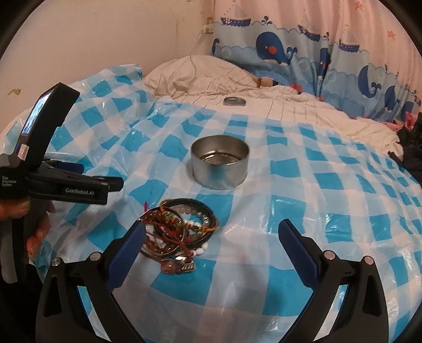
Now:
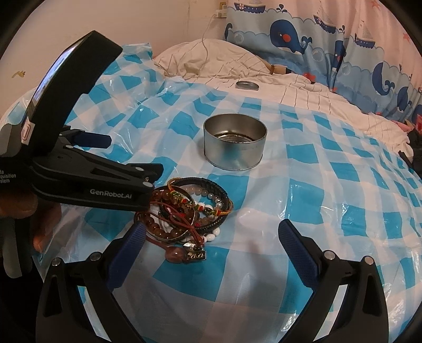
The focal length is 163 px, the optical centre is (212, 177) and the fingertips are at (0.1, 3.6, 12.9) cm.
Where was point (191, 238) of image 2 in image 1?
[181, 252]
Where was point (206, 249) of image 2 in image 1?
[195, 261]
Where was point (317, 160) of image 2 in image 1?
[300, 173]
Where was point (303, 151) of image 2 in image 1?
[286, 166]
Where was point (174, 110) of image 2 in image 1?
[164, 133]
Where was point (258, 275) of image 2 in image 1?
[243, 282]
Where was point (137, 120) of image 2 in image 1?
[130, 144]
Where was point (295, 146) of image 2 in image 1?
[279, 161]
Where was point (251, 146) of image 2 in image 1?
[234, 167]
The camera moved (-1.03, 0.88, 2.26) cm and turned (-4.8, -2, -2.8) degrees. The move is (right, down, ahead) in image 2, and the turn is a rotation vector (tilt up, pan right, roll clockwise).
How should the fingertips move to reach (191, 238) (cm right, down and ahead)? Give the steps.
In image 1: (181, 252)
Lens distortion: small
With the camera's turn undone = (181, 252) rotated by (4.8, 2, 2.8) degrees = (185, 234)
Parallax in x = 185 - 191 = -6 px, too small to triangulate
Depth by eye: about 14.6 cm
Right of the camera: about -2.0 cm
Down from the camera: about 5.9 cm
Offset = (right, down, depth) - fingertips = (-2.0, 5.9, 14.6) - (0.1, 3.6, 12.9) = (-2.1, 2.3, 1.7) cm
If I closed now, would that point be between the fingertips? no
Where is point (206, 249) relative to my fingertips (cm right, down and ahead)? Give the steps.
In image 1: (195, 261)
Lens distortion: too large to triangulate
Depth by eye: about 14.4 cm
Right of the camera: about -0.5 cm
Down from the camera: about 6.9 cm
Offset = (right, down, depth) - fingertips = (-0.5, 6.9, 14.4) - (0.1, 3.6, 12.9) = (-0.6, 3.3, 1.5) cm
If I closed now, would that point be between the fingertips? no
